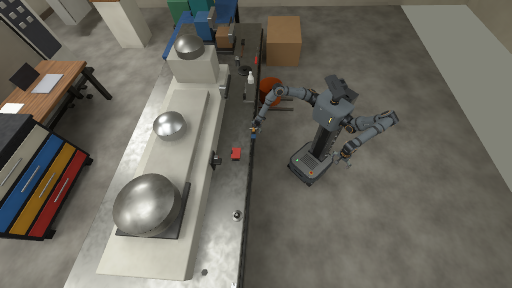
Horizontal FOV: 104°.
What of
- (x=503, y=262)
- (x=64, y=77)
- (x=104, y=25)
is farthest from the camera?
(x=104, y=25)

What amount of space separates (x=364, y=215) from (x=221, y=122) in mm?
1999

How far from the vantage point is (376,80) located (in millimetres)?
3550

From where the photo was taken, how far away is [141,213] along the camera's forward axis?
1.236 m

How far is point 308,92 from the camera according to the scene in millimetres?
1676

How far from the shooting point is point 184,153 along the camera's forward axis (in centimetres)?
166.2

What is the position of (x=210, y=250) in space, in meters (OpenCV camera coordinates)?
(-0.343, 0.803, 1.521)

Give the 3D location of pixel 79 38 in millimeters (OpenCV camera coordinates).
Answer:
(-4015, -2400, 4590)

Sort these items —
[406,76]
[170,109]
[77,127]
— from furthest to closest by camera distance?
1. [406,76]
2. [77,127]
3. [170,109]

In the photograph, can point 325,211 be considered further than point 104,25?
No

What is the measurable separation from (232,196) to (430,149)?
2.884 metres

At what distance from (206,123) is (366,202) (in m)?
2.125

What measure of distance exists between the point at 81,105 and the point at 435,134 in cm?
570.9

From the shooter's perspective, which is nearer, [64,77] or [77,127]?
[64,77]

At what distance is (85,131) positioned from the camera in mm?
3217

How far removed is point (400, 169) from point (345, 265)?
1462mm

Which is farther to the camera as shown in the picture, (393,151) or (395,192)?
(393,151)

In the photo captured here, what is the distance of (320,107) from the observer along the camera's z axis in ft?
5.377

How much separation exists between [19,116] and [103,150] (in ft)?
3.315

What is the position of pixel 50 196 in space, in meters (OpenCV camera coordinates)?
(-2.402, 0.614, 2.359)

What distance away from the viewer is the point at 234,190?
5.751 feet

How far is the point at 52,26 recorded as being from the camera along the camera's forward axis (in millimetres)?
4904

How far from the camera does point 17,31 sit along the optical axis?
110.85 inches
